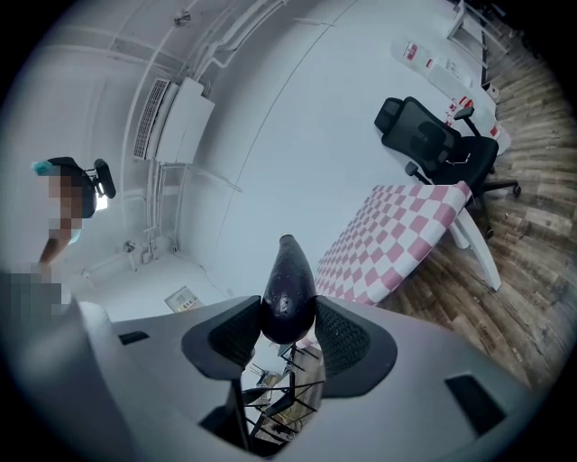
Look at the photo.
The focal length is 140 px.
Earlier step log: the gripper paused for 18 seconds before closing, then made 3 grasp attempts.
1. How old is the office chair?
Can't tell from the photo.
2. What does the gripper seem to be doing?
Holding a dark purple object.
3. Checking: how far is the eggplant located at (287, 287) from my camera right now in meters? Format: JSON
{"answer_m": 0.10}
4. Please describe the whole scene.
A gripper holds a glossy dark purple object in a white-walled room, seen at a tilt through a wide-angle lens. Beyond it are a table with a pink and white checked covering, a black office chair and a wood-look floor. A person with a blurred face is at the left, and pipes and a white unit are mounted high up.
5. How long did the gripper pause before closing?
The gripper paused for 18 seconds before closing.
